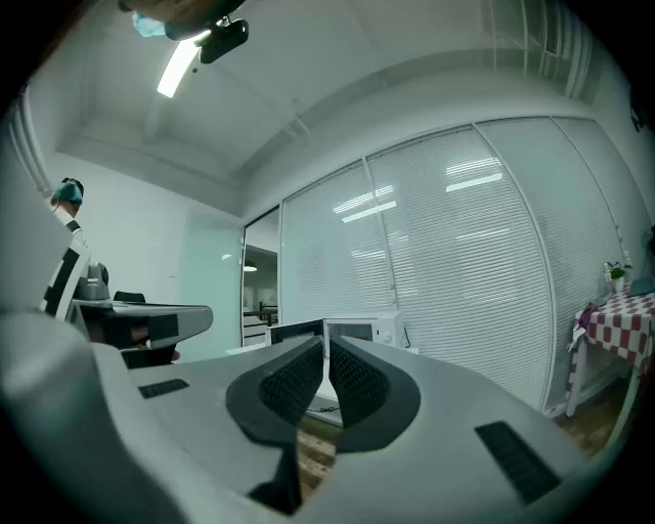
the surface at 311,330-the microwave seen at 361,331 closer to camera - the surface at 311,330
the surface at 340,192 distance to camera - 141 cm
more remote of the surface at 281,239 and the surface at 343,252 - the surface at 281,239
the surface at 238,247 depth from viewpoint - 223 cm
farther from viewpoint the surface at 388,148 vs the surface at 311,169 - the surface at 311,169
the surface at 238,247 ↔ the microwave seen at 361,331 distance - 215 cm
